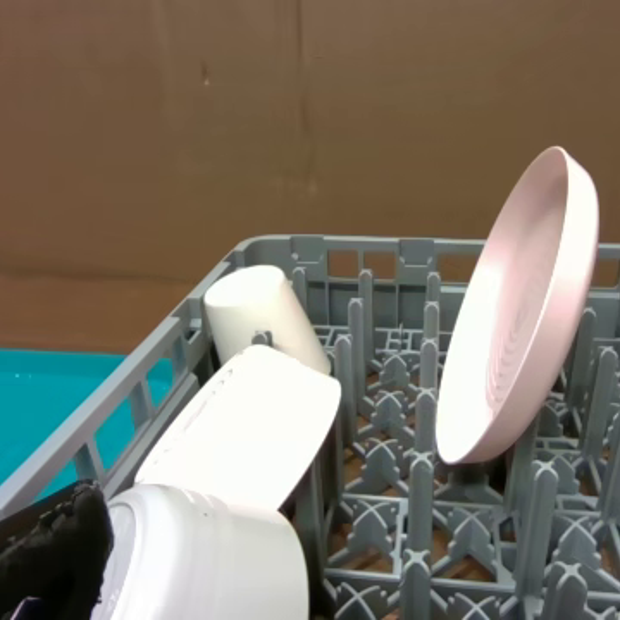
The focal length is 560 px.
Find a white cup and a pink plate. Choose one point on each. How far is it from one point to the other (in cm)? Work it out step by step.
White cup: at (250, 300), depth ~ 36.6 cm
Pink plate: at (534, 269), depth ~ 34.2 cm
Gap across the image ~ 18.0 cm
Depth gap = 36.6 - 34.2 = 2.4 cm
Straight-line distance = sqrt(gap across the image**2 + depth gap**2) = sqrt(18.0**2 + 2.4**2) = 18.2 cm
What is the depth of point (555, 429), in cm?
38.6
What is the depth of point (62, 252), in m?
0.687
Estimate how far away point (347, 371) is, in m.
0.391
